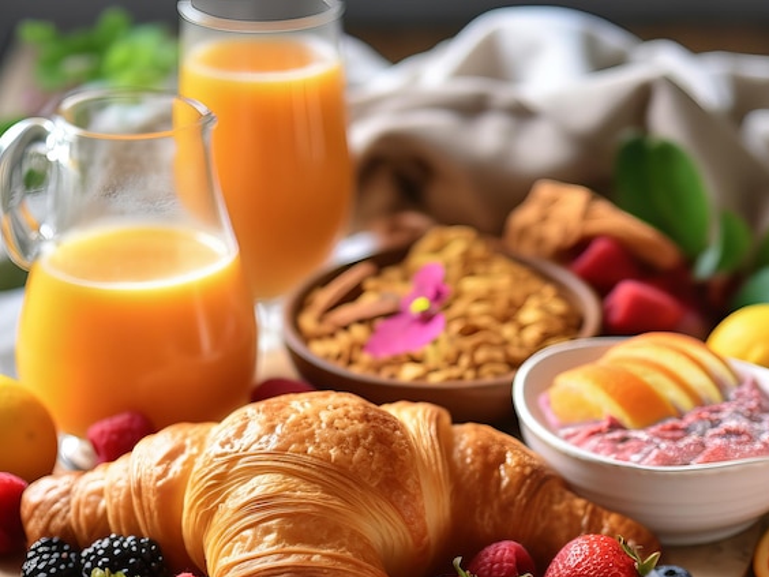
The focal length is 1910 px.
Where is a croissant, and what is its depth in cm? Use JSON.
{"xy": [317, 523], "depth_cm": 57.5}
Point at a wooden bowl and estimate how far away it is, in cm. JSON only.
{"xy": [428, 392], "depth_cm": 69.1}
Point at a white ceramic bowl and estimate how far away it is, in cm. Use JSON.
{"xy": [671, 486], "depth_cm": 62.3}
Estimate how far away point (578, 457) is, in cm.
63.2
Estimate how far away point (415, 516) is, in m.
0.599
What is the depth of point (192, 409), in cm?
68.4
